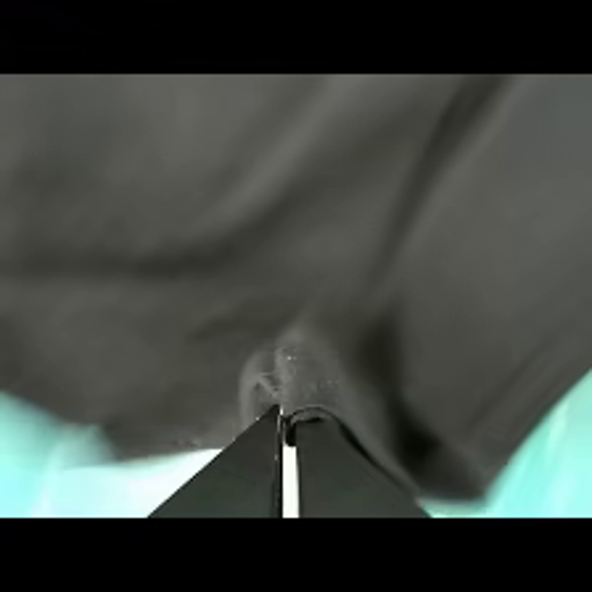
**I want to know how far the spot at pixel (339, 458) is from the spot at pixel (313, 421).
A: 2.5 centimetres B: 5.4 centimetres C: 11.8 centimetres D: 25.9 centimetres**
A

**Where along the depth axis is the spot at pixel (339, 458), counting from the camera?
A: 5.9 centimetres B: 12.8 centimetres C: 2.8 centimetres**
B

**What is the Euclidean distance between the spot at pixel (268, 482) and the spot at pixel (358, 490)?**
1.9 centimetres

